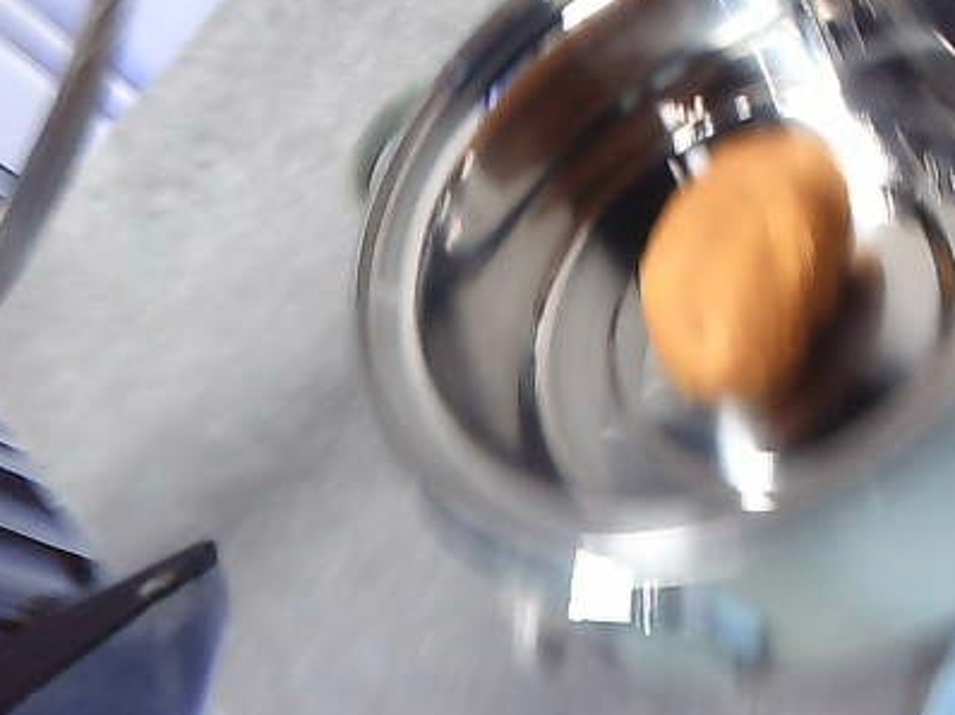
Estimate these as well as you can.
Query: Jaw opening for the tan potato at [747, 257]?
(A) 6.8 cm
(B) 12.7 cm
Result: A
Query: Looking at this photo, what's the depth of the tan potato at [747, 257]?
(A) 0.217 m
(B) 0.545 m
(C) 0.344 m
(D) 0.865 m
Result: C
